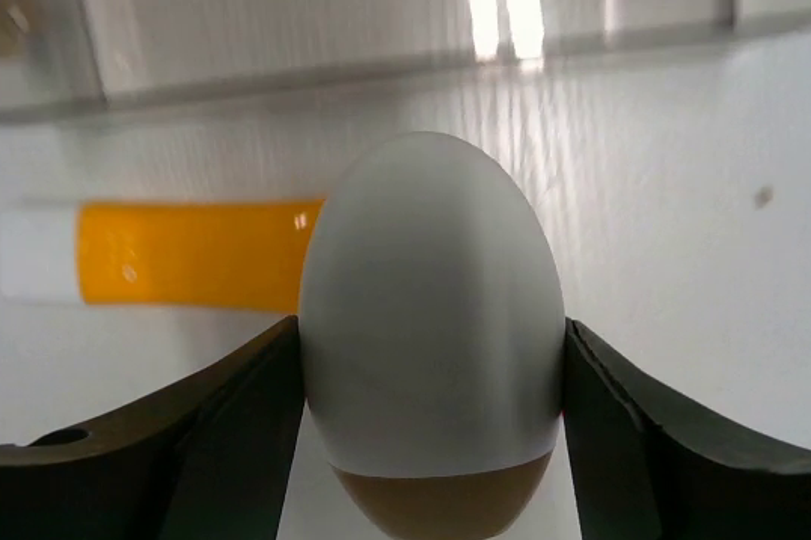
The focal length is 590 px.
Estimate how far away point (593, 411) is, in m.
0.11
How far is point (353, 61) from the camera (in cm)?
20.2
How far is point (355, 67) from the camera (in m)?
0.20
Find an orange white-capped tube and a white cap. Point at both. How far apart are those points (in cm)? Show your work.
Orange white-capped tube: at (100, 252), depth ≈ 19.2 cm
White cap: at (35, 233), depth ≈ 19.4 cm
Gap in the image plane ≈ 2.4 cm
Depth gap = 19.4 − 19.2 = 0.2 cm
Total distance = √(gap in the image plane² + depth gap²) = √(2.4² + 0.2²) = 2.4 cm
